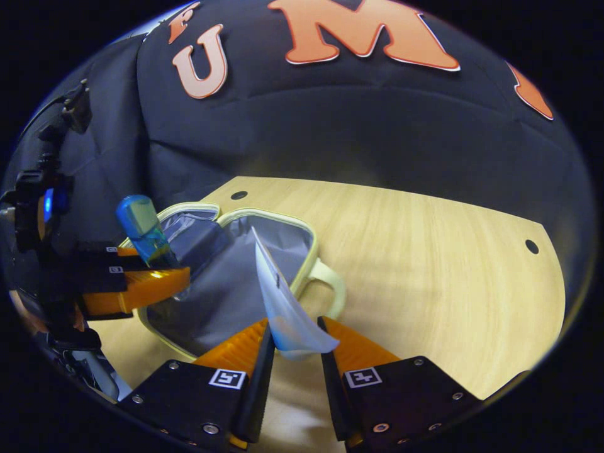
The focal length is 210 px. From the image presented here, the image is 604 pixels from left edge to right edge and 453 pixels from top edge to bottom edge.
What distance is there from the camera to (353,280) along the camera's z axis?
30.3cm

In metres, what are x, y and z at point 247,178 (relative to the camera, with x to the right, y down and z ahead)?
(-0.188, -0.192, 0.666)

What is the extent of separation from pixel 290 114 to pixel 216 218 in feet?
1.077

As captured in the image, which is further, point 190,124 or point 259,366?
point 190,124

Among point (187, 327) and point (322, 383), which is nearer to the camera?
point (322, 383)

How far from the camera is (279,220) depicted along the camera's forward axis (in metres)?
0.353

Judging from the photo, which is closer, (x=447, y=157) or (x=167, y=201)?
(x=447, y=157)

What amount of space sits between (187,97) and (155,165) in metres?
0.347

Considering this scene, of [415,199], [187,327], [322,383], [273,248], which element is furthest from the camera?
[415,199]

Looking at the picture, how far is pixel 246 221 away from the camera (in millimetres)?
388

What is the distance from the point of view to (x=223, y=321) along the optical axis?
0.252 m

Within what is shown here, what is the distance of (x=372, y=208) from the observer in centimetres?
44.8

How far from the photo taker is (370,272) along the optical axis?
0.311 meters

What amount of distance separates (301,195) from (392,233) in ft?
0.857

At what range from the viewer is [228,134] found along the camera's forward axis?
1.723 feet

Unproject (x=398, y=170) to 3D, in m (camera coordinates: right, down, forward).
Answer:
(0.239, -0.157, 0.439)

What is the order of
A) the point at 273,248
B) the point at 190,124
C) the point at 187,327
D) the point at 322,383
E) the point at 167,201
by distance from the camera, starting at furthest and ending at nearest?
the point at 167,201, the point at 190,124, the point at 273,248, the point at 187,327, the point at 322,383

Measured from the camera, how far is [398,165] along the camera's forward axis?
42.5 centimetres

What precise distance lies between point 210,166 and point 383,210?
610 mm

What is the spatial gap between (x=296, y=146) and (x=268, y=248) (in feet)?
1.042

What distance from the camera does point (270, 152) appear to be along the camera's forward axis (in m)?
0.542

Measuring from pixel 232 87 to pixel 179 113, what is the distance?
0.261 m

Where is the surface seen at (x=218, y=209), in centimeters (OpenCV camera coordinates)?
(-17.2, -4.0, 38.7)
